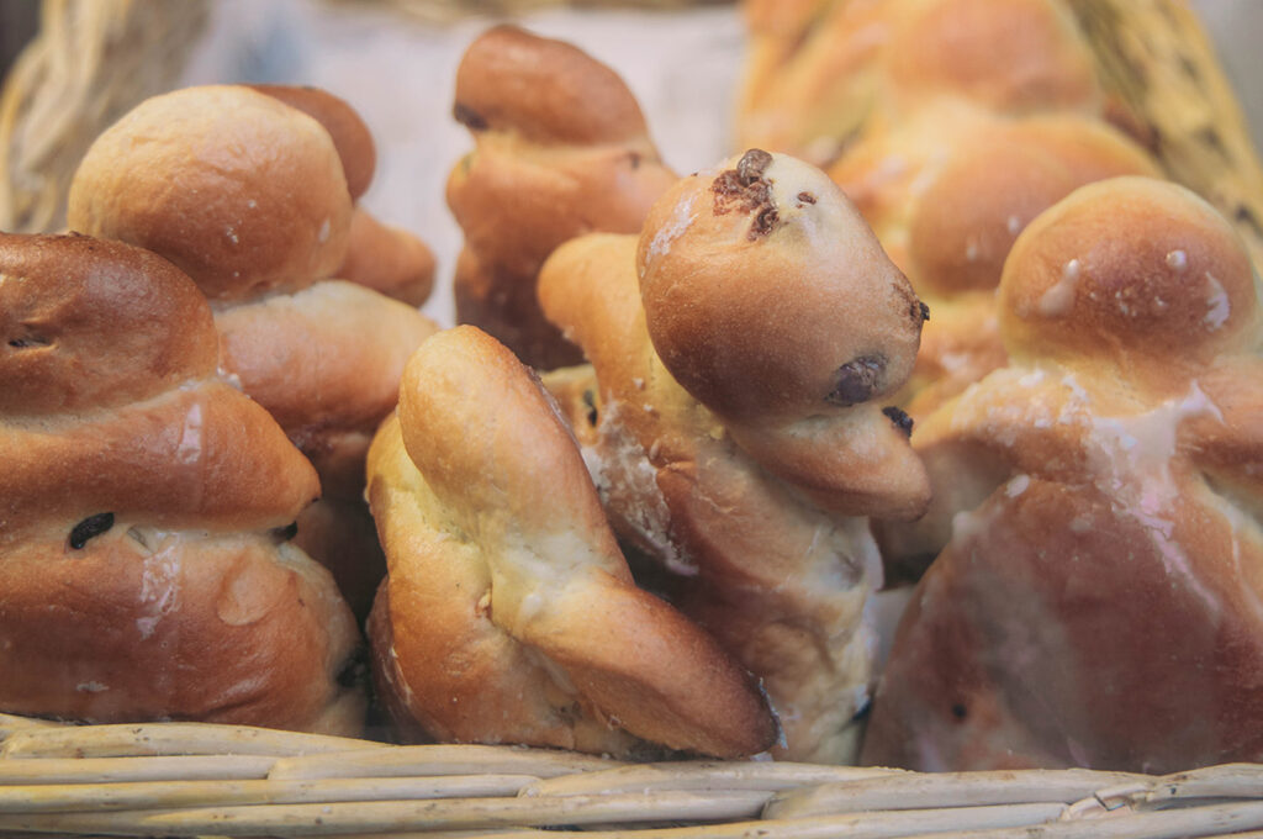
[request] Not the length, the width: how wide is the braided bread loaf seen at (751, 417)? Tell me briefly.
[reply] Best guess: 71 millimeters.
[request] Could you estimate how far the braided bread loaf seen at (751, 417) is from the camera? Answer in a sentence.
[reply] I'd estimate 315 millimeters.
